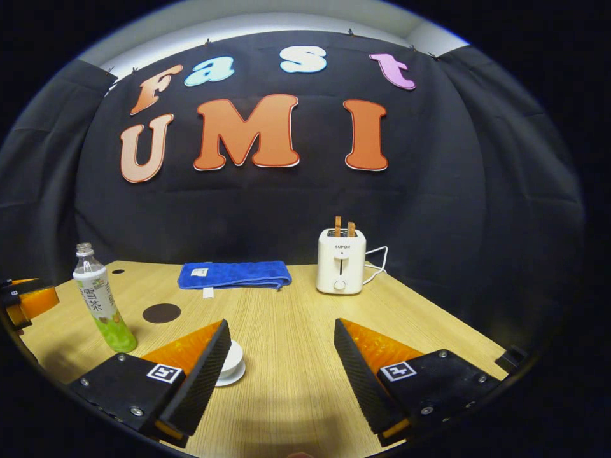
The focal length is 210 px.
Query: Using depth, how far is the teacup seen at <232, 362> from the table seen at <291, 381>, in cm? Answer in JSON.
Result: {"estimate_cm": 8.8}
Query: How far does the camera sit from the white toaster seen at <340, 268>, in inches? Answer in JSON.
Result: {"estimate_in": 19.7}
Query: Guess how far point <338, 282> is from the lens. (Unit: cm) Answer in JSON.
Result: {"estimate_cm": 49.6}
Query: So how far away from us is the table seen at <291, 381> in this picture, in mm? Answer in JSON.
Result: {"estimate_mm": 198}
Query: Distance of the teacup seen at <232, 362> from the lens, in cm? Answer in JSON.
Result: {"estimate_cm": 18.0}
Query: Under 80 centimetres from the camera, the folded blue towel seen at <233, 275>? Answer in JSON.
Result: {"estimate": true}
